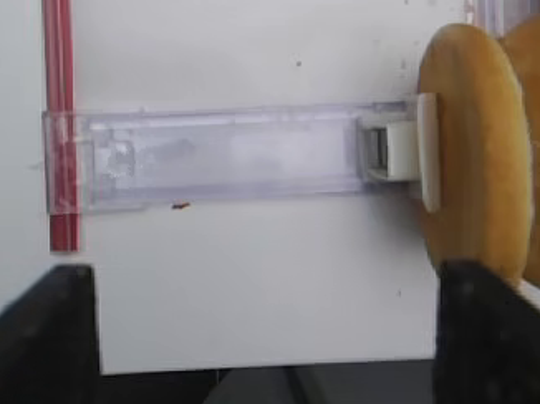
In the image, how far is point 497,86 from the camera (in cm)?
23.0

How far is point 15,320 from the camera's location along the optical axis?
0.323ft

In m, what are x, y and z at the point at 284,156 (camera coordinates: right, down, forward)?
(0.006, -0.018, 0.318)

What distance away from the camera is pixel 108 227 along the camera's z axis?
0.316 meters

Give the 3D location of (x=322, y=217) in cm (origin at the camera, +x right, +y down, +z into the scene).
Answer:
(2.1, 0.6, 32.2)

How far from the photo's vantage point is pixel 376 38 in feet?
1.040

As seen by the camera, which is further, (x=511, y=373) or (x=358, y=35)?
(x=358, y=35)

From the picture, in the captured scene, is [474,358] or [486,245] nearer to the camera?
[474,358]

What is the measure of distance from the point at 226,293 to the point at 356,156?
75mm

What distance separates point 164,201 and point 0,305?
0.074 meters

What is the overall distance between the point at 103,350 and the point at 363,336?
102 millimetres

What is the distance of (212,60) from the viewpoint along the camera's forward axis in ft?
1.025

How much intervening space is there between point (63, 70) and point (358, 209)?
12.7 cm

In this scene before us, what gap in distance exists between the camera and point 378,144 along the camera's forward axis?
0.291m

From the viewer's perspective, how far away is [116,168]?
313 mm

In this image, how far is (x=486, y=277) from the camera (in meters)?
0.112

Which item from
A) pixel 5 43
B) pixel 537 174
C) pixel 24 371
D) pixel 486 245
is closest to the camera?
pixel 24 371

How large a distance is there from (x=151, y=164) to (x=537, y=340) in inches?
9.29

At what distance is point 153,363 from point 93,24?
13.4cm

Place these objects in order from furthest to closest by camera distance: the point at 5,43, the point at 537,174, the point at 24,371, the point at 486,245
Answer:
the point at 5,43 > the point at 537,174 > the point at 486,245 > the point at 24,371

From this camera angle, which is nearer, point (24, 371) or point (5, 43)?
point (24, 371)

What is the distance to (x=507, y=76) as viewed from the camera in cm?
23.1

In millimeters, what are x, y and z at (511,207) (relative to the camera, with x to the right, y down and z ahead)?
(67, 1, 227)
